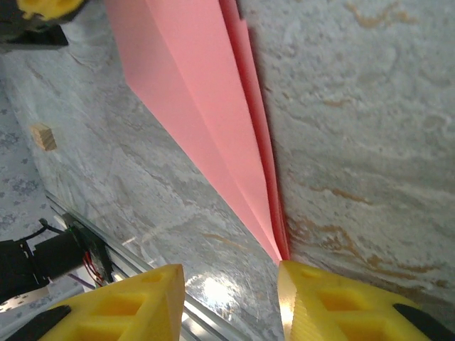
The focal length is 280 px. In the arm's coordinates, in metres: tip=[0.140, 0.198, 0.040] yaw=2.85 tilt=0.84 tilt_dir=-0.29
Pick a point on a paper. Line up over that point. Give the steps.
Paper: at (178, 45)
Where the gripper would land: (273, 245)
Offset right in the image ≈ -0.058 m
Offset up in the image ≈ 0.070 m
Image right, in the arm's axes = (cos(yaw), sin(yaw)) = (cos(2.85), sin(2.85)) = (-0.958, 0.287)
Image up, in the arm's axes = (-sin(yaw), cos(yaw)) = (-0.287, -0.958)
Move = offset right · image right + offset up · image up = -0.058 · (-0.958, 0.287) + 0.070 · (-0.287, -0.958) = (0.035, -0.084) m
New position = tip + move = (0.140, 0.198) + (0.035, -0.084) = (0.175, 0.114) m
Distance to move = √(0.035² + (-0.084)²) = 0.091 m
Lined up already (within 0.02 m)? 0.091 ≥ 0.02, so no
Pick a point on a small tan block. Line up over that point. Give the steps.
Small tan block: at (41, 133)
Where the gripper would land: (273, 245)
Offset right in the image ≈ -0.377 m
Offset up in the image ≈ -0.033 m (as if seen from straight overhead; perspective puts the point's pixel above the landing spot)
Image right, in the arm's axes = (cos(yaw), sin(yaw)) = (cos(2.85), sin(2.85)) = (-0.958, 0.287)
Image up, in the arm's axes = (-sin(yaw), cos(yaw)) = (-0.287, -0.958)
Move = offset right · image right + offset up · image up = -0.377 · (-0.958, 0.287) + (-0.033) · (-0.287, -0.958) = (0.371, -0.077) m
New position = tip + move = (0.140, 0.198) + (0.371, -0.077) = (0.511, 0.121) m
Distance to move = √(0.371² + (-0.077)²) = 0.379 m
Lined up already (within 0.02 m)? 0.379 ≥ 0.02, so no
